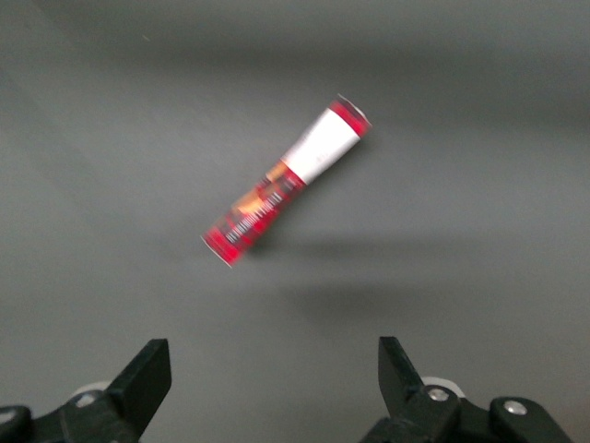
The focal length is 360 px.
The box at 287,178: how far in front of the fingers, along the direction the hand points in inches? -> About 8.7 in
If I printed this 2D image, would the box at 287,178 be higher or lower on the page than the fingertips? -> Higher
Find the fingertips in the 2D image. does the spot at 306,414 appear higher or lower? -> Lower
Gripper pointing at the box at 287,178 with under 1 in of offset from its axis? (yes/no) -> No
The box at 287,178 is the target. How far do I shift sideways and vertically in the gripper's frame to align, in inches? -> 0.1 in right, 2.6 in up
